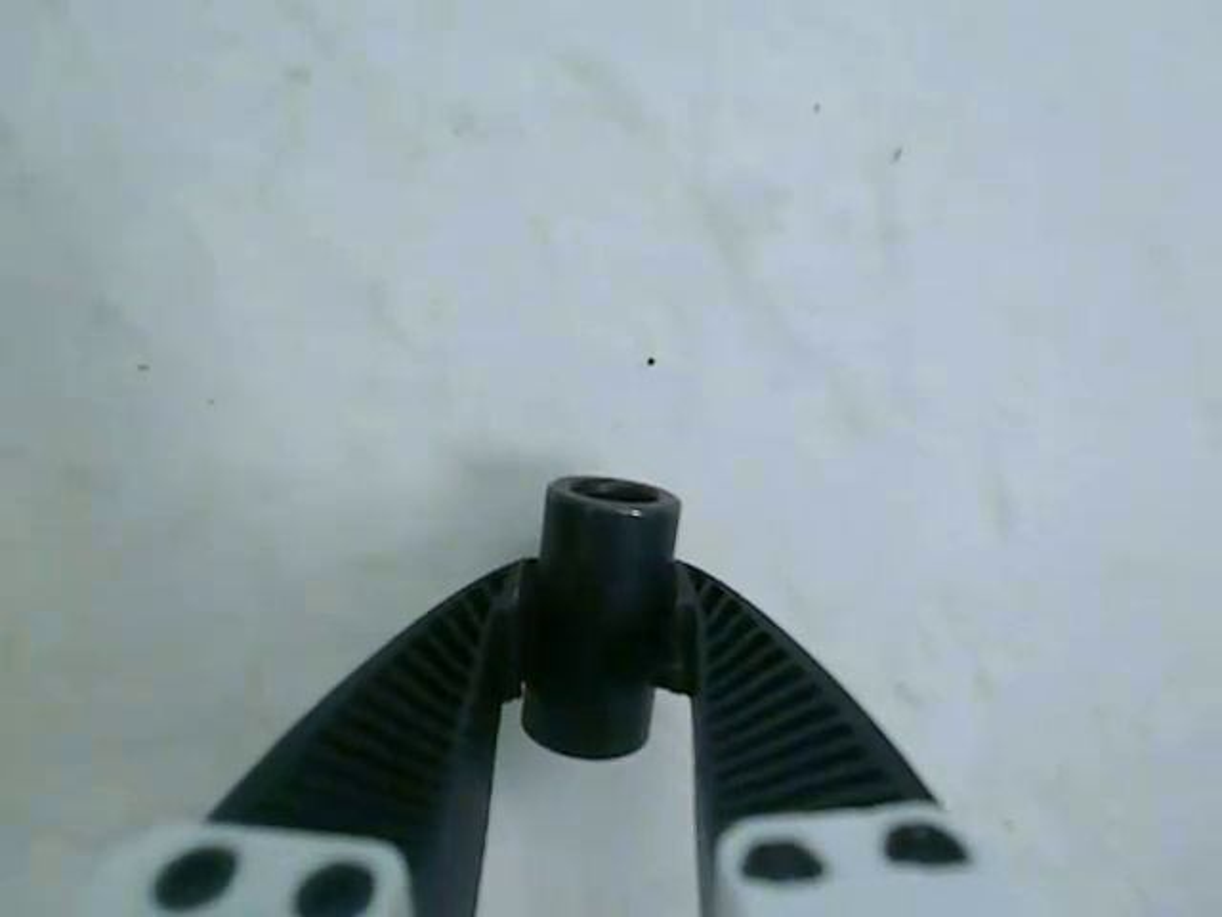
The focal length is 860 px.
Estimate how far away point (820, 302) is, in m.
0.14
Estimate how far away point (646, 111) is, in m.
0.14
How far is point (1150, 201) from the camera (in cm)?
14.1
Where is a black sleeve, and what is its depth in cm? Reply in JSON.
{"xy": [600, 612], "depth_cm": 11.5}
